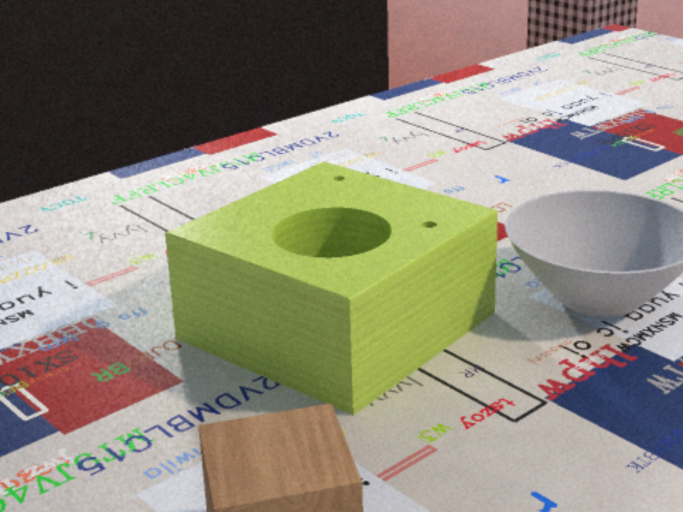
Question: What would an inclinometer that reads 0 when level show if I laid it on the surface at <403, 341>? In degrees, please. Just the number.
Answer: 90

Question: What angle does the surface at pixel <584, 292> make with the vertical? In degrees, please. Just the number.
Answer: 36

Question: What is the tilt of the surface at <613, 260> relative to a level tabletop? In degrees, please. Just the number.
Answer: 49

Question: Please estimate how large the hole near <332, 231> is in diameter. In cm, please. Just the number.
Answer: 5

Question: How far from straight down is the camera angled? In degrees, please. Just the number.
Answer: 64

